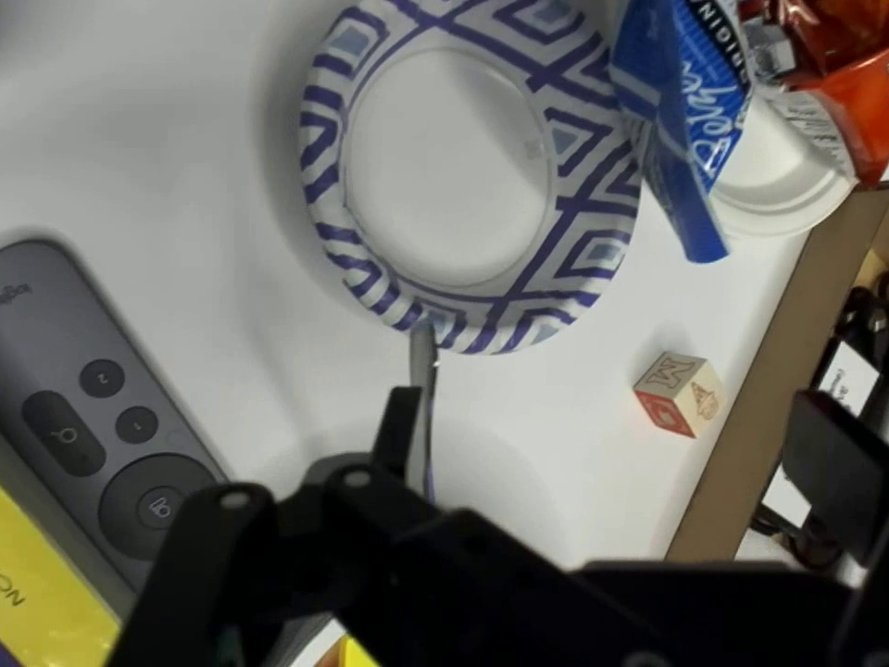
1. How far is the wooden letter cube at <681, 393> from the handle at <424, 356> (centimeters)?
about 19.1 cm
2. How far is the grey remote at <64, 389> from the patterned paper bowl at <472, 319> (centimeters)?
about 14.3 cm
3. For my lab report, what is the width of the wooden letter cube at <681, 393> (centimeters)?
about 4.1 cm
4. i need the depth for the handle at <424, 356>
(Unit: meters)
about 0.181 m
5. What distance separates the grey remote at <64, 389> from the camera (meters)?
about 0.221 m
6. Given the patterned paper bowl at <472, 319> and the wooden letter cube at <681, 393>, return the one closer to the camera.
the patterned paper bowl
